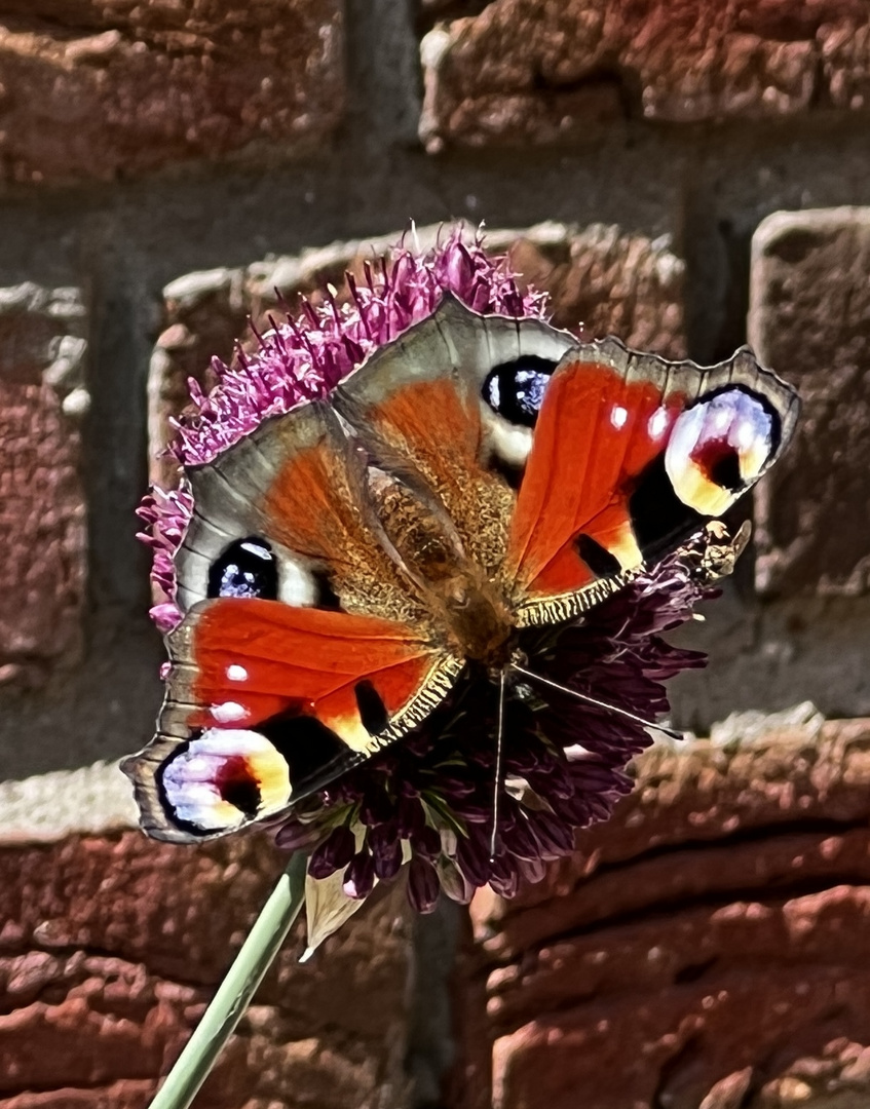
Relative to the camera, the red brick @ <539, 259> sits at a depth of 33 centimetres.
